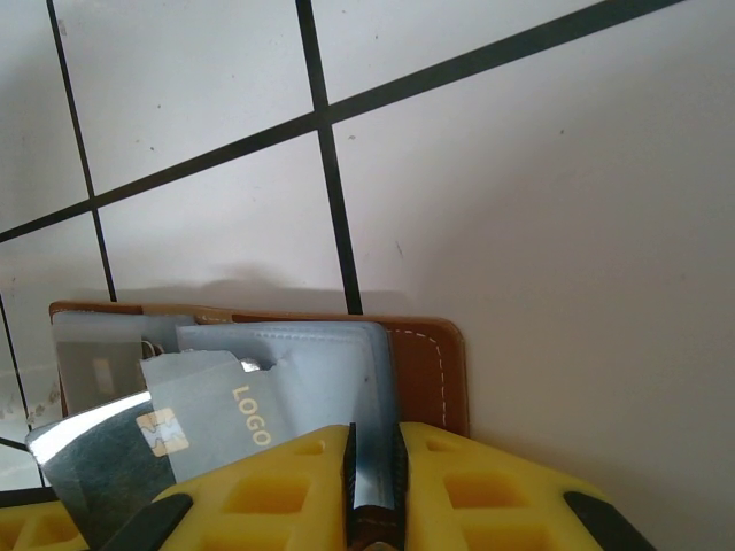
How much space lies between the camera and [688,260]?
0.212 feet

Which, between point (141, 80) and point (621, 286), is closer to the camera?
point (621, 286)

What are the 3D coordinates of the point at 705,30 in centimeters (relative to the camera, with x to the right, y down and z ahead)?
(4.5, -3.3, 6.0)

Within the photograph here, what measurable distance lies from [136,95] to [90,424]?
89mm

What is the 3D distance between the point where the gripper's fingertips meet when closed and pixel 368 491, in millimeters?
11

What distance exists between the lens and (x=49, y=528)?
0.12m

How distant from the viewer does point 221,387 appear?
101 millimetres

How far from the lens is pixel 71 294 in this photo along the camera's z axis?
0.17 m

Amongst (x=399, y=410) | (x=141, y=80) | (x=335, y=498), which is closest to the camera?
(x=335, y=498)

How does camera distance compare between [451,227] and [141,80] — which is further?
[141,80]

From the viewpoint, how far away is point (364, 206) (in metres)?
0.09

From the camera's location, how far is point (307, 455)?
7.6 centimetres

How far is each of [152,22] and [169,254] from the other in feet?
0.20

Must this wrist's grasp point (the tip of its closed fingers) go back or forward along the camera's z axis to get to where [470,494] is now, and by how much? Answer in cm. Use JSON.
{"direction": "back", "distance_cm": 2.1}

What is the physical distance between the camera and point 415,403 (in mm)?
91

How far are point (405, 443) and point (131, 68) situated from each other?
125 millimetres

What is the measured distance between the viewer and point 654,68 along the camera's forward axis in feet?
0.21

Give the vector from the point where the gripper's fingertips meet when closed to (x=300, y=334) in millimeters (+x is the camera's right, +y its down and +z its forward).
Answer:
(-16, -23, 3)

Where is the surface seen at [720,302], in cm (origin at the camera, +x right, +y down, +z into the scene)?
(5.0, 0.3, 6.3)

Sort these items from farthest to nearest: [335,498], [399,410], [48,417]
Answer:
[48,417]
[399,410]
[335,498]

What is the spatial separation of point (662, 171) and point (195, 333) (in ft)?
0.34

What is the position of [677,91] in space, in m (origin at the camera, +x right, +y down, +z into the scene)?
(0.043, -0.026, 0.062)

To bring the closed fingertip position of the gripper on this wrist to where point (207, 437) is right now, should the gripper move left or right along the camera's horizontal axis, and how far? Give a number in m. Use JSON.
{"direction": "left", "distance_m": 0.039}

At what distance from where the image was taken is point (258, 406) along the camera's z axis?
101 mm

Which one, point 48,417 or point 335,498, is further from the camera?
point 48,417

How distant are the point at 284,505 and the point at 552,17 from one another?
0.284ft
